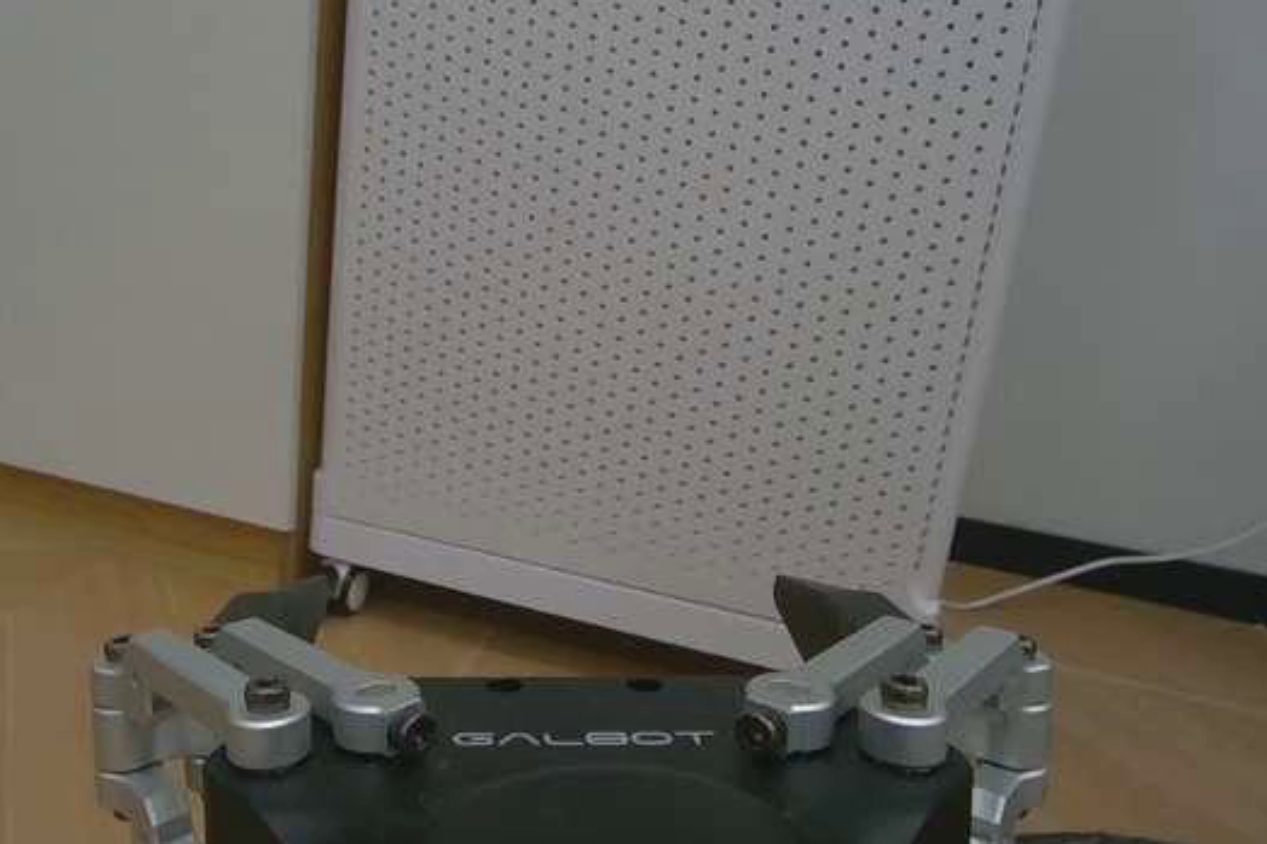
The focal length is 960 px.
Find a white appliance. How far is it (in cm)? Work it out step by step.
Location: (702, 49)
Edge pixels: (341, 183), (1016, 228)
Apparent span = √((1016 − 341)² + (228 − 183)²) = 676 px
True span ≈ 51.6 cm
Distance from the camera = focal length × true span / apparent span = 960 × 51.6 / 676 = 73.3 cm
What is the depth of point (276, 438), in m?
0.865
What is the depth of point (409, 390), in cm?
82.0
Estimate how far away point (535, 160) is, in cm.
74.6
